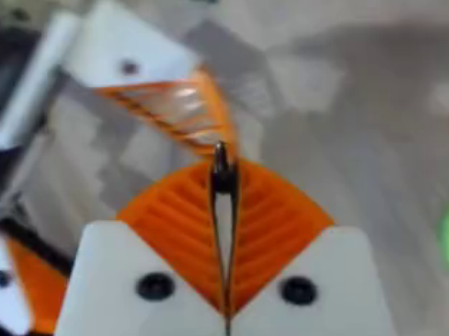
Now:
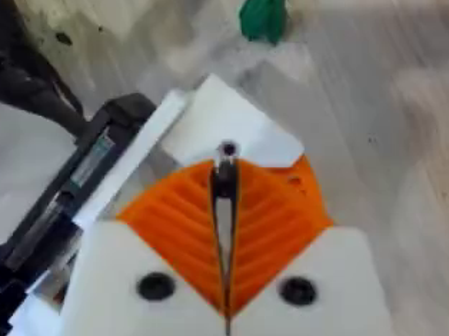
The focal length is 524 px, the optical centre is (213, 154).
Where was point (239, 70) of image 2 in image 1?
[182, 30]
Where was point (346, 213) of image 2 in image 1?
[299, 164]
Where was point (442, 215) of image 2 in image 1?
[392, 158]
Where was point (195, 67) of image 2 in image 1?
hidden
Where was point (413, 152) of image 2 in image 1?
[357, 97]
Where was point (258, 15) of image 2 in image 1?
out of view
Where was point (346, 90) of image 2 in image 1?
[286, 41]
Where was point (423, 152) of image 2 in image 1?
[367, 96]
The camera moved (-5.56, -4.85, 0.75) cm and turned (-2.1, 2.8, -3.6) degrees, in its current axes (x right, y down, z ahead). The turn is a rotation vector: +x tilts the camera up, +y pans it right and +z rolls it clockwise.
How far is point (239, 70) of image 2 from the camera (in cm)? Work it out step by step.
In image 1: (182, 30)
Lens distortion: small
Without the rotation = (182, 30) rotated by (2.1, -2.8, 3.6) degrees = (164, 6)
Disparity in x = 164 − 239 = -75 px
Pixels from centre = 164 − 213 = -49 px
Depth = (focal length × move right − pixels from centre × move ahead) ÷ disparity = (524 × (-5.56) − (-49) × 0.75) ÷ (-75) = (-2913.44 − (-36.75)) ÷ (-75) = -2876.69 ÷ (-75) = 38.4 cm
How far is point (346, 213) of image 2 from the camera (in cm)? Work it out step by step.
In image 1: (299, 164)
Lens distortion: small
Without the rotation = (299, 164) rotated by (2.1, -2.8, 3.6) degrees = (273, 149)
Disparity in x = 273 − 346 = -73 px
Pixels from centre = 273 − 213 = 60 px
Depth = (focal length × move right − pixels from centre × move ahead) ÷ disparity = (524 × (-5.56) − 60 × 0.75) ÷ (-73) = (-2913.44 − 45) ÷ (-73) = -2958.44 ÷ (-73) = 40.5 cm
